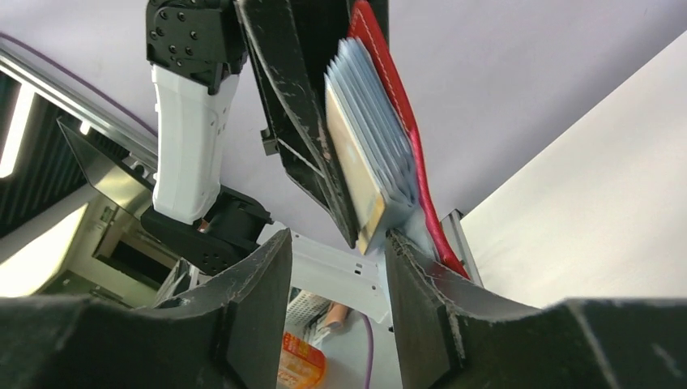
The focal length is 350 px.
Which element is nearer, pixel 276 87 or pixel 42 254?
pixel 276 87

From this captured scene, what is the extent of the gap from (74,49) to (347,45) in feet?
2.41

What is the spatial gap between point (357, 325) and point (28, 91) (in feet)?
10.04

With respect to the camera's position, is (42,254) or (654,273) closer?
(654,273)

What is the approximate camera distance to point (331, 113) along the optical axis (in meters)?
0.15

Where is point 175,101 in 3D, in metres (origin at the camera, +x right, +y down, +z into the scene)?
(-0.143, -0.081, 0.300)

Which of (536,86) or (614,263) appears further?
(536,86)

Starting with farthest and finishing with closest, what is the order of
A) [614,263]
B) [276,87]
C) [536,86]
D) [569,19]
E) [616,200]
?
[536,86], [569,19], [616,200], [614,263], [276,87]

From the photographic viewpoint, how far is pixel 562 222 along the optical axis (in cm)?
49.1

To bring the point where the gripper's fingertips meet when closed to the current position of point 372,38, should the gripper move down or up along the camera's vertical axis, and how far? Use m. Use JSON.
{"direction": "up", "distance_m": 0.076}

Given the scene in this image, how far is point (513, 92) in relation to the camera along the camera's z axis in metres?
0.61

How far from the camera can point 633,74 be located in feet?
1.77

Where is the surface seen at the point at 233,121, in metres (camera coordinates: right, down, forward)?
(-0.210, -0.144, 0.680)

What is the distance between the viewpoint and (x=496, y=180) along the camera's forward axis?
69.7cm

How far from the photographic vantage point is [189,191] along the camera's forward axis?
0.37 metres

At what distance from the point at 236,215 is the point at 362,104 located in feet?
1.07

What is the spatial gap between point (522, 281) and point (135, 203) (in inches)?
27.96

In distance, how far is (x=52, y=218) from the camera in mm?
3797

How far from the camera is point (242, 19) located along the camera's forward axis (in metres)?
0.16

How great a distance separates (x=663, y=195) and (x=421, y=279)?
1.517ft

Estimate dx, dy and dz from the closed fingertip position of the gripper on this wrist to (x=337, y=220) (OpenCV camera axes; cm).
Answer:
(-0.1, -0.4, 2.9)

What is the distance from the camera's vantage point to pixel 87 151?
611 millimetres

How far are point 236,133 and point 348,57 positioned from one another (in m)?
0.60

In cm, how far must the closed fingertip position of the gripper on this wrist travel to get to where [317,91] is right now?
6.8

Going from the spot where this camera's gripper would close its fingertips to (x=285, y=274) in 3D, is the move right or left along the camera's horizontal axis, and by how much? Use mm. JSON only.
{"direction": "left", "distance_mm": 19}

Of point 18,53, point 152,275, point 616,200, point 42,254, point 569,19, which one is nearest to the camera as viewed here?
point 616,200

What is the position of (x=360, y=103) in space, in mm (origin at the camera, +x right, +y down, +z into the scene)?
(7, -36, 136)
